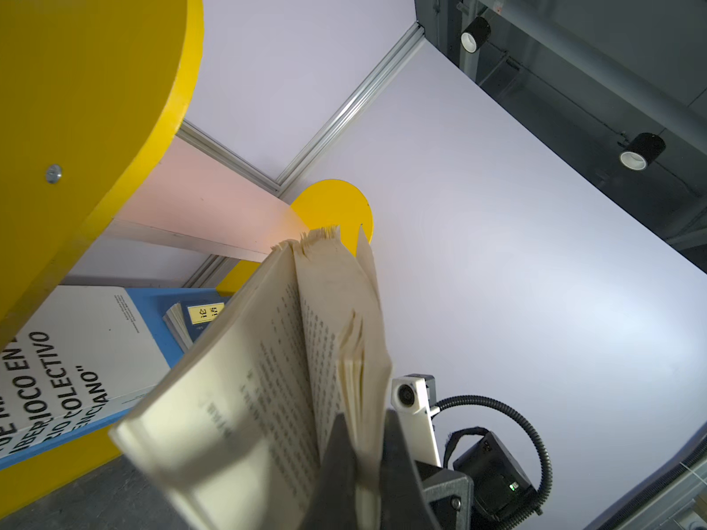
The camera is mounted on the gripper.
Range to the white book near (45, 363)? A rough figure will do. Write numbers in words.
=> thirty-one centimetres
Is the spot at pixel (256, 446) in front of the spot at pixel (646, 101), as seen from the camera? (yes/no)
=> yes
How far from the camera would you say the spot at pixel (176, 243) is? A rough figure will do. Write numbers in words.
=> twenty-two centimetres
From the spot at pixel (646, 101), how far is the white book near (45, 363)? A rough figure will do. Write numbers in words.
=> two hundred fifty-four centimetres
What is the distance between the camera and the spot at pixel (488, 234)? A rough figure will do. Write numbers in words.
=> seventy-one centimetres
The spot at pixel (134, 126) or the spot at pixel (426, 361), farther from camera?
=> the spot at pixel (426, 361)
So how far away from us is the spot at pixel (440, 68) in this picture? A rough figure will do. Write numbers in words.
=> seventy-eight centimetres
